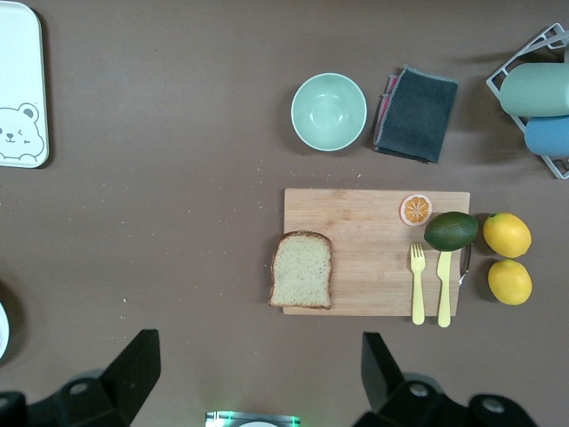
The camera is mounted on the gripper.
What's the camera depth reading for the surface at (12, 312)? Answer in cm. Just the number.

67.2

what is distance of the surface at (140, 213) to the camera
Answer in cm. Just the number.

63.2

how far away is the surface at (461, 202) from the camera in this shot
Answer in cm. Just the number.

60.6

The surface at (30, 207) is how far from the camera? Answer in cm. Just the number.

63.3

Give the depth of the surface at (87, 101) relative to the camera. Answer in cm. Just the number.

59.8

